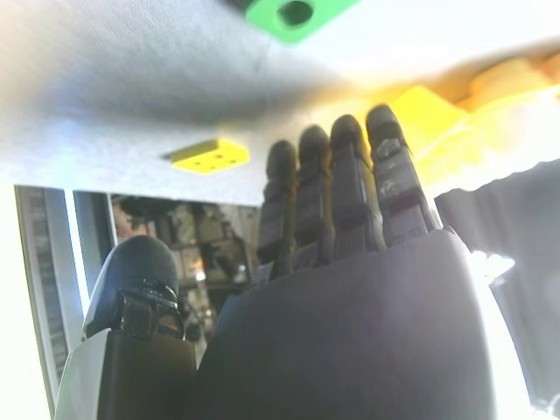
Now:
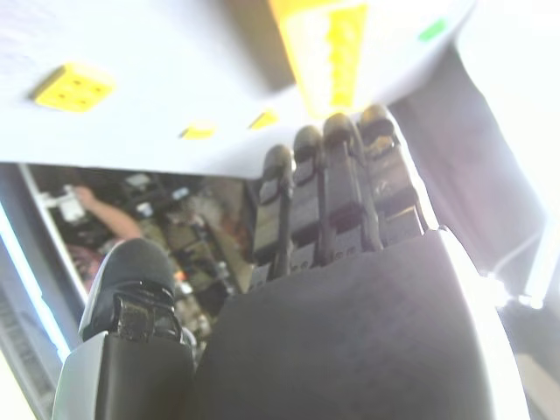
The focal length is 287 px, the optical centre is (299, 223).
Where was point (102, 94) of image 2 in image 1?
[234, 163]
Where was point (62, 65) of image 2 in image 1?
[215, 138]
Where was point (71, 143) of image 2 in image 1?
[173, 184]
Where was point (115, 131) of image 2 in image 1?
[218, 180]
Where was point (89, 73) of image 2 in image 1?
[236, 147]
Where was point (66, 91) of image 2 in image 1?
[206, 160]
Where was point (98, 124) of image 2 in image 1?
[208, 175]
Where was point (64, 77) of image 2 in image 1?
[212, 151]
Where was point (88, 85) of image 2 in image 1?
[229, 157]
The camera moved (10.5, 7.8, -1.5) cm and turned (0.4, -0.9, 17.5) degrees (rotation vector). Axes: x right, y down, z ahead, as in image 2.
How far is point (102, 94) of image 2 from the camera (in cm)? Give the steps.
In image 1: (234, 163)
Lens distortion: small
Corrected for the turn = (234, 163) rotated by (-0.4, 0.9, -17.5) degrees = (224, 187)
Shift in x = 224 - 102 = 122 px
Pixels from centre = 224 - 299 = -75 px
Depth = (focal length * move right - pixels from centre * move ahead) / shift = (287 * 10.5 - (-75) * (-1.5)) / 122 = (3013.5 - 112.5) / 122 = 2901 / 122 = 23.8 cm
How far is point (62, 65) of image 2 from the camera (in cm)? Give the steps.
In image 1: (215, 138)
Lens distortion: small
Corrected for the turn = (215, 138) rotated by (-0.4, 0.9, -17.5) degrees = (199, 169)
Shift in x = 199 - 62 = 137 px
Pixels from centre = 199 - 299 = -100 px
Depth = (focal length * move right - pixels from centre * move ahead) / shift = (287 * 10.5 - (-100) * (-1.5)) / 137 = (3013.5 - 150) / 137 = 2863.5 / 137 = 20.9 cm
